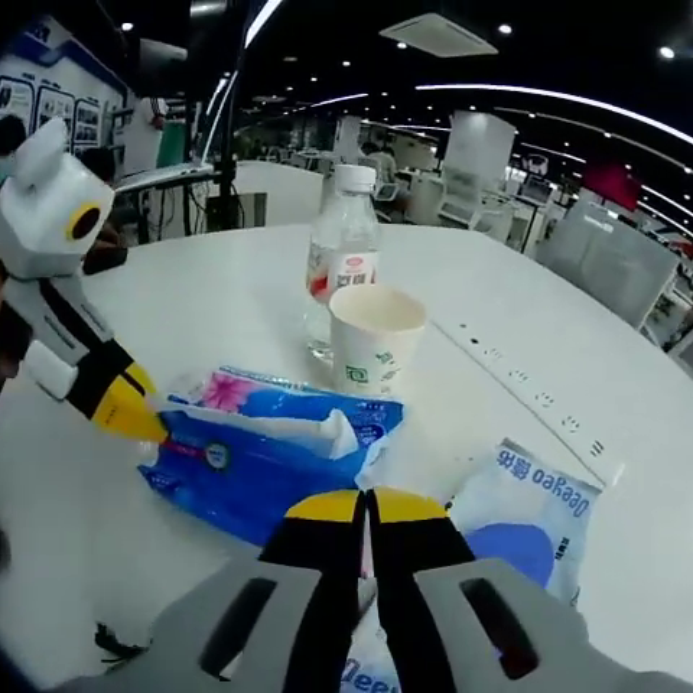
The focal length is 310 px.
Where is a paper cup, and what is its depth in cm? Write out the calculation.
Location: (378, 324)
Endpoints: (331, 340), (417, 340)
Size in the image = 417 - 331 = 86 px
Physical size ≈ 6.5 cm
Distance from the camera = focal length · physical size / size in the image = 310 · 6.5 / 86 = 23.4 cm
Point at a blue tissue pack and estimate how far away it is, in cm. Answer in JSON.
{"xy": [237, 477], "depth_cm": 14.7}
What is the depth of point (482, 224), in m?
2.723
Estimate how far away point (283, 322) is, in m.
0.342
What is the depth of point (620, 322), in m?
0.591
